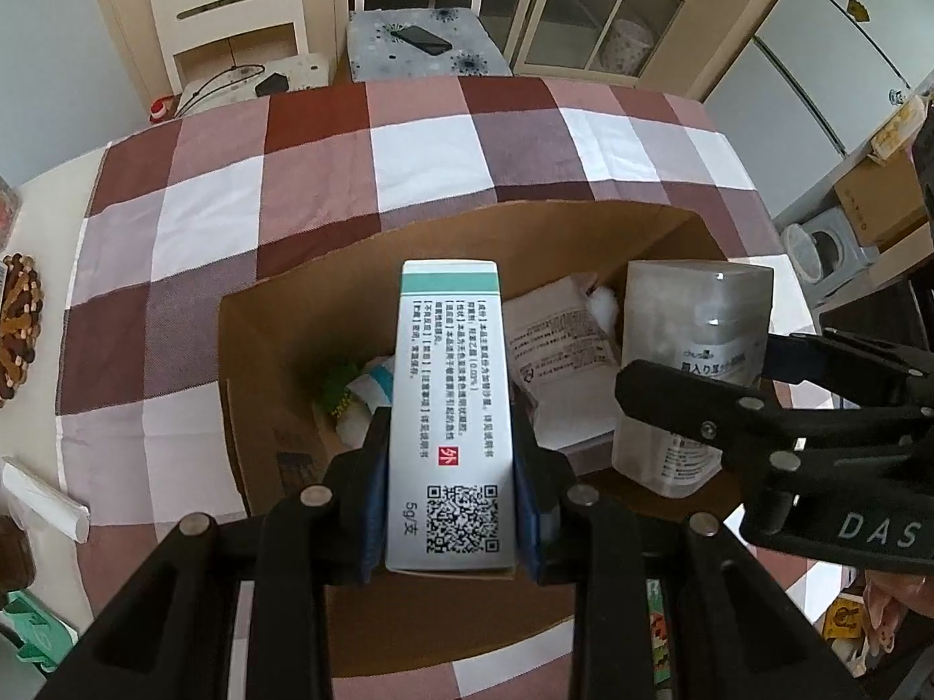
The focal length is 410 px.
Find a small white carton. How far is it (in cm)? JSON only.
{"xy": [451, 517], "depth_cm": 9.0}
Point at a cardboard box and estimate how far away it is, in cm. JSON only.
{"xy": [325, 313], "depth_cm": 18.8}
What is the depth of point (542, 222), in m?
0.180
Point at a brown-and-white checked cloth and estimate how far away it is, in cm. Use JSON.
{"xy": [207, 204], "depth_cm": 32.1}
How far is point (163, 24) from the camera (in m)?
0.587
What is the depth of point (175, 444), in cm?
25.0
